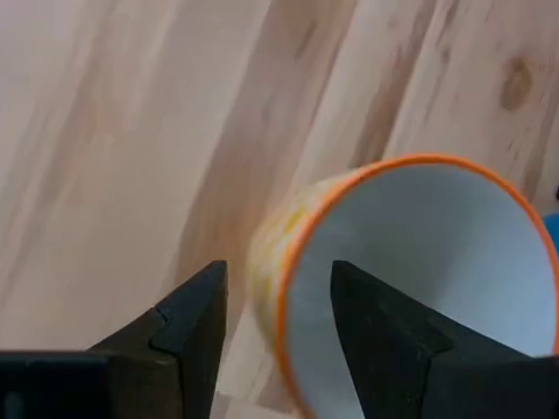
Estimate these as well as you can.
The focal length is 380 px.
What's the front-to-back distance from point (x=458, y=339) to point (x=165, y=207), relative to the camera? Give it in centimetres.
Approx. 12.1 cm

the camera and point (x=58, y=332) less than 26 cm apart?
Yes

Can you estimate how far point (x=458, y=339) is from point (x=165, y=207)? Give it in centimetres.
Approx. 15.1 cm

Of the two, point (x=191, y=35) and point (x=437, y=254), which one is farther back?
Point (x=191, y=35)

From this vantage point, how far off is point (x=54, y=236)? Give it in centimetres.
Approx. 17.4 cm

